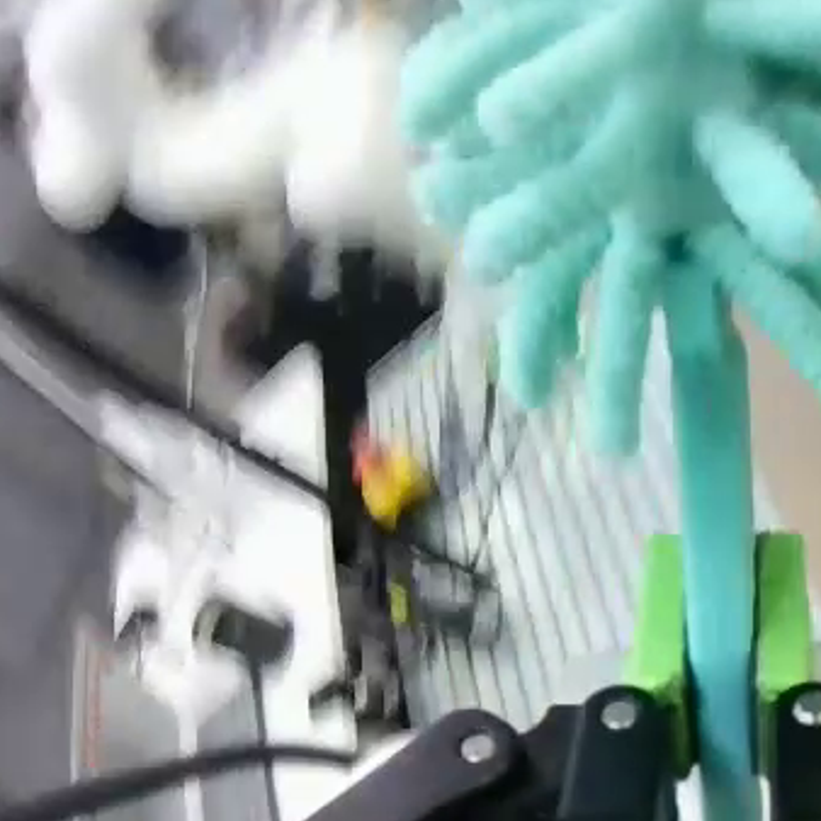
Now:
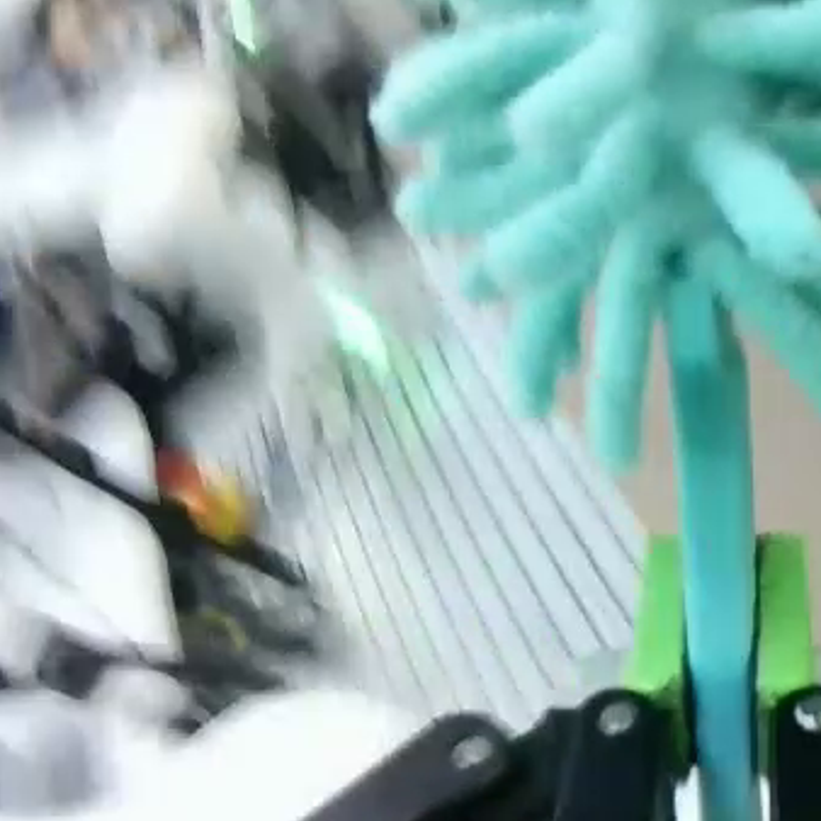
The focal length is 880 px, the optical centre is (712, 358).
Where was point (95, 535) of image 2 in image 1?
[265, 495]
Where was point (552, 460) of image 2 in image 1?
hidden
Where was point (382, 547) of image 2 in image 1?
[547, 533]
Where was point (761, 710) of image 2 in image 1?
on the gripper
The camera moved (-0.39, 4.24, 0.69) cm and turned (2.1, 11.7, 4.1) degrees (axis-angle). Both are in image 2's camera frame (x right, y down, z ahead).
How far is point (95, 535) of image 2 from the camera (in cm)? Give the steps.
Same point in image 1: (265, 495)
Lens distortion: too large to triangulate
Depth by eye ≈ 84.3 cm
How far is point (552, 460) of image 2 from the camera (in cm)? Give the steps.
Same point in image 1: hidden, so can't triangulate
Depth by eye ≈ 78.1 cm
